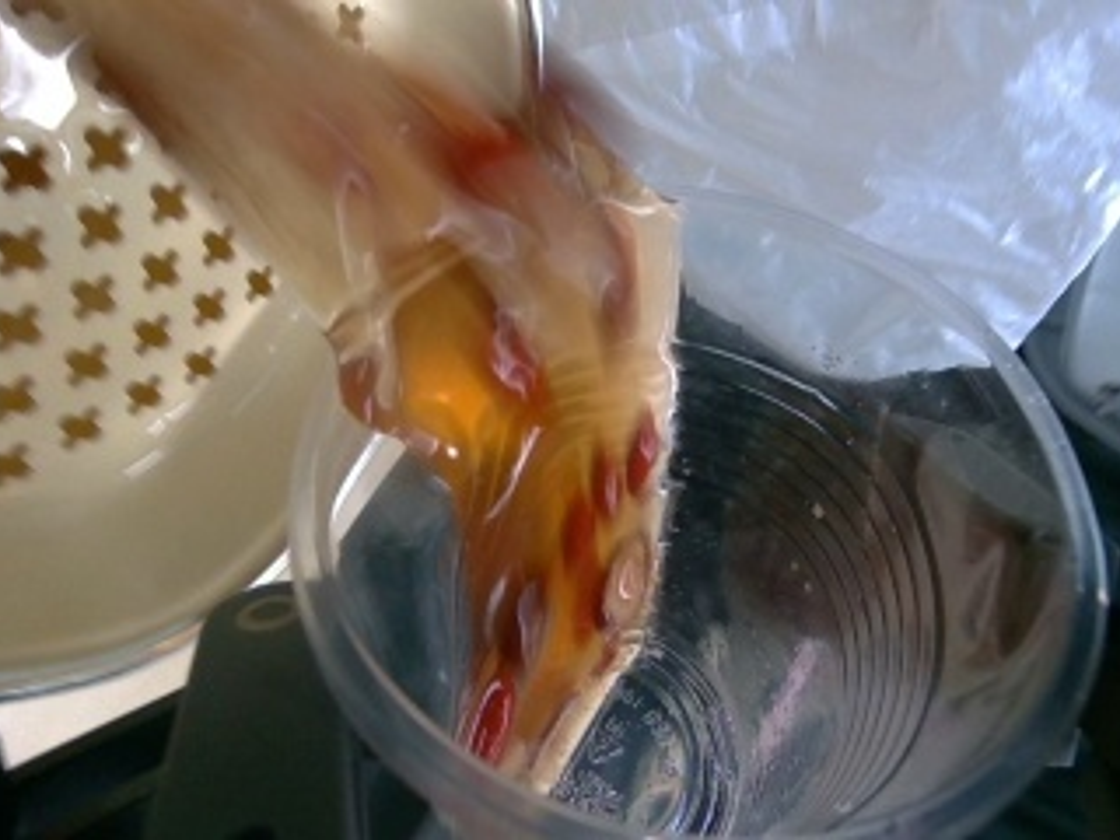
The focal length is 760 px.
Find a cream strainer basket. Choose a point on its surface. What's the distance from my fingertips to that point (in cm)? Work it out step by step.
Where the fingertips would meet: at (677, 478), depth ≈ 11.2 cm
Cream strainer basket: at (103, 358), depth ≈ 12.1 cm
Forward = object depth - fingertip depth = 12.1 - 11.2 = 0.9 cm
Right of the fingertips ≈ -9.1 cm
Down from the fingertips ≈ -1.8 cm
Distance = √(forward² + right² + down²) = √(0.9² + (-9.1)² + (-1.8)²) = 9.3 cm
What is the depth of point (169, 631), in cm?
12.0
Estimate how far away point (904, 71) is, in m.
0.152
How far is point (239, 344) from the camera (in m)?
0.145
